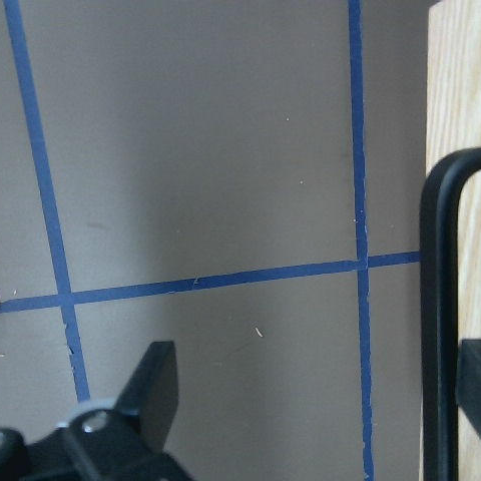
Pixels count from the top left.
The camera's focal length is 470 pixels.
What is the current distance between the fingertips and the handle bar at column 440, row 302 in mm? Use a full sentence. The Euclidean distance from the gripper fingertips to the handle bar at column 440, row 302 is 45 millimeters.
